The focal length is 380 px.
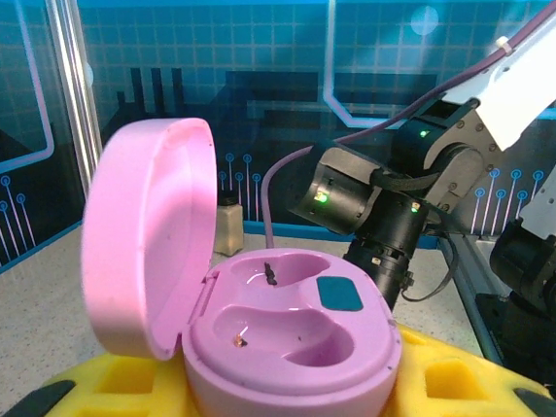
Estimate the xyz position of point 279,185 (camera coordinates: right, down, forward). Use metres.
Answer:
(0.003, -0.047, 0.766)

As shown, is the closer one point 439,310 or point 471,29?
point 439,310

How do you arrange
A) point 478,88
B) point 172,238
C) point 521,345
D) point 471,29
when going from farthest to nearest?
point 471,29 → point 521,345 → point 478,88 → point 172,238

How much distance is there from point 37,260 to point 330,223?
1.840 feet

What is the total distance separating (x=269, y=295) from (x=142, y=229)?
0.035 meters

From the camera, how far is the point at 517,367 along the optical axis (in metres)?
0.403

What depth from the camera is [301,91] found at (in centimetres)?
68.8

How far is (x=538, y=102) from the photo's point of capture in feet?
0.982

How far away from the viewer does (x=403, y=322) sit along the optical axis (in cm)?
48.5

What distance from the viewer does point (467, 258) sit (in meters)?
0.631

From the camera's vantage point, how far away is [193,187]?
0.093 m

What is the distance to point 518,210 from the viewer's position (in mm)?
680

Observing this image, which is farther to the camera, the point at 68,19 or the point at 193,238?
the point at 68,19

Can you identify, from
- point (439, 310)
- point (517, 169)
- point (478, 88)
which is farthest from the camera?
point (517, 169)

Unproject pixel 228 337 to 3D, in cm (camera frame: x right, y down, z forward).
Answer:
(-0.9, 2.4, 7.0)

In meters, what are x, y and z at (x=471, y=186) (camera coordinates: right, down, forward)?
(0.156, -0.018, 0.298)

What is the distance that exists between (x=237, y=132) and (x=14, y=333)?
1.563 ft

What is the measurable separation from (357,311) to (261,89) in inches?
26.64

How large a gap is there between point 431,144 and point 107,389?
0.939ft

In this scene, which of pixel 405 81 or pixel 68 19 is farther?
pixel 68 19

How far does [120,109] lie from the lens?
77.5 cm

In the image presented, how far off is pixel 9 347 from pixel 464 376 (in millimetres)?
540

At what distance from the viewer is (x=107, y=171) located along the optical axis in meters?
0.054
